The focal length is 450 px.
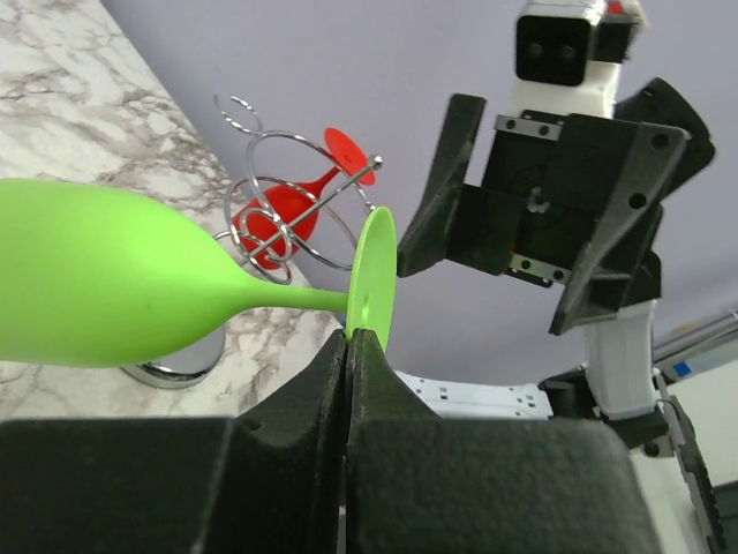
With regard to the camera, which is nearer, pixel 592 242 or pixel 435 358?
pixel 592 242

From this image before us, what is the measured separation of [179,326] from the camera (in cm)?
16.0

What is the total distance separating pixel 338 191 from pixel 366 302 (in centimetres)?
26.0

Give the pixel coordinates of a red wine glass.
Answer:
(283, 212)

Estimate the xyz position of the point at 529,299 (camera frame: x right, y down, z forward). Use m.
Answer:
(0.256, 0.027, 0.738)

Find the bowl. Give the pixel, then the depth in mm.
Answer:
(105, 290), 149 mm

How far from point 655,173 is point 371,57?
0.577m

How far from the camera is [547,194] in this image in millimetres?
258

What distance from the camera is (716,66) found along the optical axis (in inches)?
22.41

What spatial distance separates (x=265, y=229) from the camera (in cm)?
51.7

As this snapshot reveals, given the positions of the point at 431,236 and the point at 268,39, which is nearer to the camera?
the point at 431,236

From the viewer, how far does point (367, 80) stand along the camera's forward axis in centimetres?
70.3

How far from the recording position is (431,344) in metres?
0.815

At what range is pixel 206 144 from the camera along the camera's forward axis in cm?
75.6

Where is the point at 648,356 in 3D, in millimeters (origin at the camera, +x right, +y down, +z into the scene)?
(265, 70, 432)

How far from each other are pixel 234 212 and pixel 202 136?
19.4cm

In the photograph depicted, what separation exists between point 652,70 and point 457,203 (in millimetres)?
508

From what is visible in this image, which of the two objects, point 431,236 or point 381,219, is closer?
point 381,219

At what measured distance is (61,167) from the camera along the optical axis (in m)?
0.505
